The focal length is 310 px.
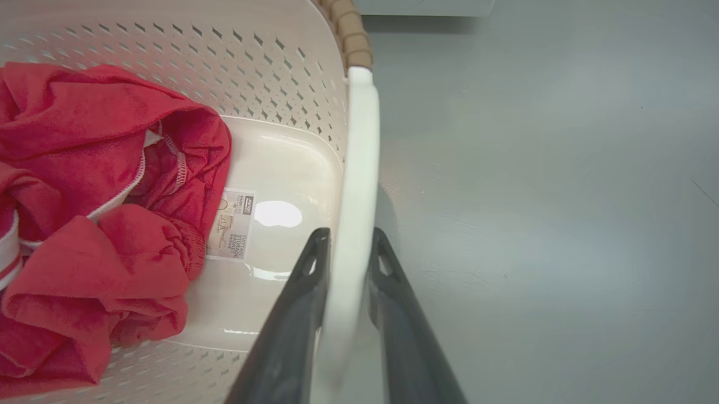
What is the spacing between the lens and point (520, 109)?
239 mm

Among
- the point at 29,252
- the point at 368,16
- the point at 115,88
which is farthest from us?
the point at 368,16

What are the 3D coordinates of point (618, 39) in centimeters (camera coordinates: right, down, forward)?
(19.7, -12.4, 23.6)

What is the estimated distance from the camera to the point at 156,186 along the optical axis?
0.228 meters

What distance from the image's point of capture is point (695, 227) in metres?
0.207

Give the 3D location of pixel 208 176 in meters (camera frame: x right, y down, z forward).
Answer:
(-0.119, -0.020, 0.247)

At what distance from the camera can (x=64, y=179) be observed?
0.612 ft

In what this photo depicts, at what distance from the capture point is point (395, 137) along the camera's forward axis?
251mm

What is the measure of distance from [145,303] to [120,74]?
153 mm

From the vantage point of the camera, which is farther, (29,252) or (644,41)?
(644,41)

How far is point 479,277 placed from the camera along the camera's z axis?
0.730 feet

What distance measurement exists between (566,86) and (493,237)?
0.420ft

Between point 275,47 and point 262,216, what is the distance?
0.128m

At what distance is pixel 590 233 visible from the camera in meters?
0.217

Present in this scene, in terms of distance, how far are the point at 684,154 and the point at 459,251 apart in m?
0.176

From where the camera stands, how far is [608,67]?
234 mm

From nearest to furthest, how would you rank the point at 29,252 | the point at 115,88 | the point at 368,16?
the point at 29,252, the point at 115,88, the point at 368,16

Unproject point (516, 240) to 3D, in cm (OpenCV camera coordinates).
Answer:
(11.5, 2.8, 22.3)

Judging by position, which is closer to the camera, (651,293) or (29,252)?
(29,252)

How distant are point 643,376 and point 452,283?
0.486ft

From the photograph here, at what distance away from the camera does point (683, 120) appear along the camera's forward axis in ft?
0.718

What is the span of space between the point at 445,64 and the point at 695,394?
0.992 ft

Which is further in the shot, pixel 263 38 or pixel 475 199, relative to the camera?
pixel 475 199
